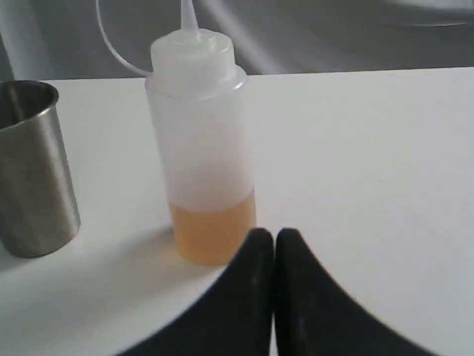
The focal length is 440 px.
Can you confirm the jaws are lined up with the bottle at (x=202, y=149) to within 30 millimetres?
no

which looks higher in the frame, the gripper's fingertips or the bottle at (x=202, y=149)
the bottle at (x=202, y=149)

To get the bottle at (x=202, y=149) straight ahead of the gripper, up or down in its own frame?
down

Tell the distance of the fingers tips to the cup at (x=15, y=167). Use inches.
10.4 inches

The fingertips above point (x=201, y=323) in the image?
yes

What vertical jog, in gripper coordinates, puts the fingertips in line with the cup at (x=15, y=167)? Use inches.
1.8 inches down

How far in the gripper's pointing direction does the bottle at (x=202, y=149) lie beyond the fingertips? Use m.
0.172 metres

